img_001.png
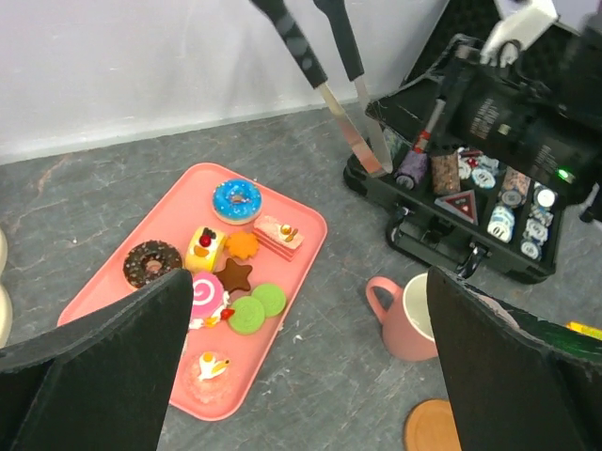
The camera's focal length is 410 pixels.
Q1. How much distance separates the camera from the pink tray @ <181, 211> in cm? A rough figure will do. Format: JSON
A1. {"estimate_cm": 56}

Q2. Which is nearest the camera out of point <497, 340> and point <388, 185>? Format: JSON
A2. {"estimate": "point <497, 340>"}

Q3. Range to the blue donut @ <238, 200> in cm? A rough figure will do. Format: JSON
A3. {"estimate_cm": 56}

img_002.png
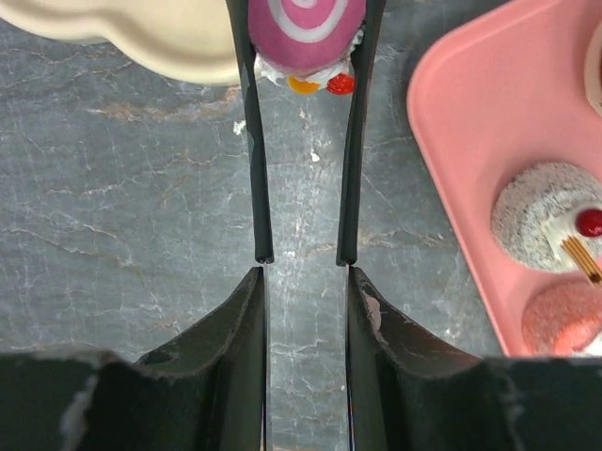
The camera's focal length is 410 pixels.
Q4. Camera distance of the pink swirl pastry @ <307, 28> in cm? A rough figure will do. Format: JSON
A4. {"estimate_cm": 12}

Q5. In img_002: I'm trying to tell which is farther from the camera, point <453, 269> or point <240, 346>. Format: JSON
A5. {"estimate": "point <453, 269>"}

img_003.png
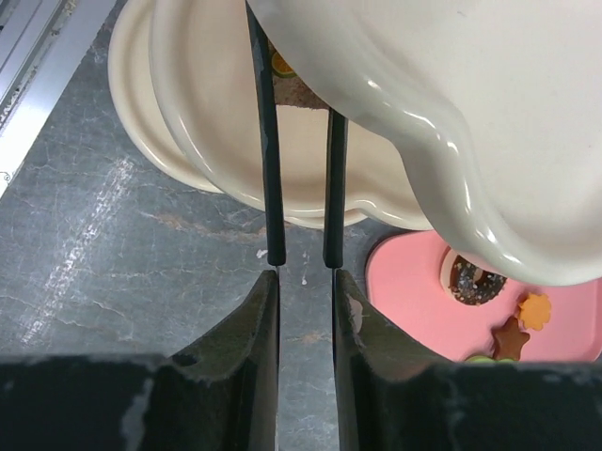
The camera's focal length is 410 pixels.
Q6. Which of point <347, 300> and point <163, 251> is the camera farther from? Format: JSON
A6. {"estimate": "point <163, 251>"}

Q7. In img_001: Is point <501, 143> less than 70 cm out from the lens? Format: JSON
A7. {"estimate": true}

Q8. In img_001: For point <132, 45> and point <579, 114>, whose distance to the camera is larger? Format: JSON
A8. {"estimate": "point <132, 45>"}

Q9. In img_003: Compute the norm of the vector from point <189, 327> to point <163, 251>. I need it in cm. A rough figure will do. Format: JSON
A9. {"estimate_cm": 7}

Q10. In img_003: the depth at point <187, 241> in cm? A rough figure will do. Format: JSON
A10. {"estimate_cm": 33}

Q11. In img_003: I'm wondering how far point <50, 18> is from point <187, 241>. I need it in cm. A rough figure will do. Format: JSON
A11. {"estimate_cm": 19}

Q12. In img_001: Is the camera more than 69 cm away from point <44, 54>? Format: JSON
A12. {"estimate": false}

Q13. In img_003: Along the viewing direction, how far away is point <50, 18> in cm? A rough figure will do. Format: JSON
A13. {"estimate_cm": 29}

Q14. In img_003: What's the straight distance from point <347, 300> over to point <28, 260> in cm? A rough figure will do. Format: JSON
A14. {"estimate_cm": 28}

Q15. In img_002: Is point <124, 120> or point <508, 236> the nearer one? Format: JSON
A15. {"estimate": "point <508, 236>"}

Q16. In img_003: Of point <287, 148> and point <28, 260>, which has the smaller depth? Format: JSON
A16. {"estimate": "point <287, 148>"}

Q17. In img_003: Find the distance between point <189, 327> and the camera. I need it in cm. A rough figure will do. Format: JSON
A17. {"estimate_cm": 34}

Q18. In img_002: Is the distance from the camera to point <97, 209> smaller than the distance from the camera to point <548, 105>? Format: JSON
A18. {"estimate": false}

